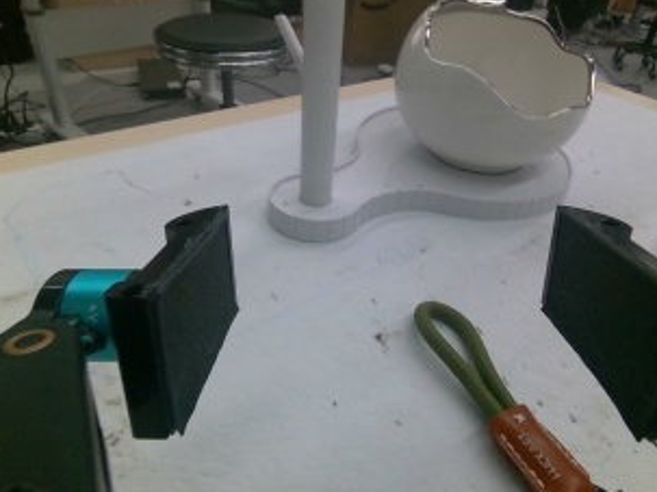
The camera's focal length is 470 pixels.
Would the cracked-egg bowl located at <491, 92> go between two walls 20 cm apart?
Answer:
Yes.
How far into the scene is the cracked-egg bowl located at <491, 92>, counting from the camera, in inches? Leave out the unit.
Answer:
11.0
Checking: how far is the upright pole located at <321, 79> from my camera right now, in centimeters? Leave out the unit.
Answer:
24.5
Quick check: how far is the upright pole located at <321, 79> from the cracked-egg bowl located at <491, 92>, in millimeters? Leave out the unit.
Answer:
104
